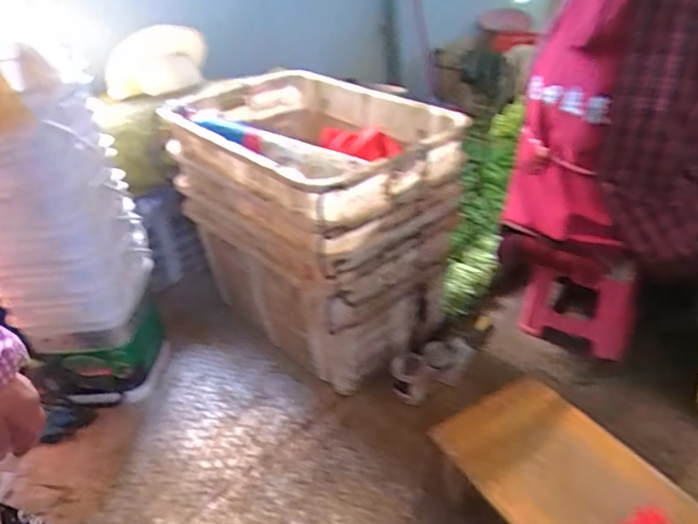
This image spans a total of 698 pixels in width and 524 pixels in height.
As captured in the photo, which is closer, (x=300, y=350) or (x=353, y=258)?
(x=353, y=258)

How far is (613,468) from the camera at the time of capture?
0.875m

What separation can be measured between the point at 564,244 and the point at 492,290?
339 millimetres

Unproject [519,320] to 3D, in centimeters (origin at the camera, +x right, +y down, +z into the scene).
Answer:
(47.0, 16.1, 144.4)

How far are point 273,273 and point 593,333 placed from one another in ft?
2.614

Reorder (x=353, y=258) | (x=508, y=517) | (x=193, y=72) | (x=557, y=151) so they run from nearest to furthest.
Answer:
(x=508, y=517)
(x=353, y=258)
(x=557, y=151)
(x=193, y=72)

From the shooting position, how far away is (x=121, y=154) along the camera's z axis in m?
1.357

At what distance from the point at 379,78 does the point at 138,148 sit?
130.2cm

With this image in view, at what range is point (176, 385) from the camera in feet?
4.513

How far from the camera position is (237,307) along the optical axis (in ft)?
4.889

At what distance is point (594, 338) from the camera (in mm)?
1300

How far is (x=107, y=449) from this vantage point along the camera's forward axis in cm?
126.4

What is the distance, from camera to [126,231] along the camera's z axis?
1220 millimetres

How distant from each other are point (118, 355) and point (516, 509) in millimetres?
927

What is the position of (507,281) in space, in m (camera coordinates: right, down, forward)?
(0.454, 0.055, 1.505)

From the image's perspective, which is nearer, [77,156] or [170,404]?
[77,156]

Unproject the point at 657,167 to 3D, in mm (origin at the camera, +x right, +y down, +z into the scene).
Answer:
(572, -175, 972)

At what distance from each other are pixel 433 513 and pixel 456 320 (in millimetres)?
535

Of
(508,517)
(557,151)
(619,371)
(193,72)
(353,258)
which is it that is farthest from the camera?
(193,72)

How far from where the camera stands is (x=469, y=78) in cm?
203.4

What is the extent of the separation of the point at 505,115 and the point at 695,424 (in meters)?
1.445

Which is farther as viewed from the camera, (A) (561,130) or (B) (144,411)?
(B) (144,411)

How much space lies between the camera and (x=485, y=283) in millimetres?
1509
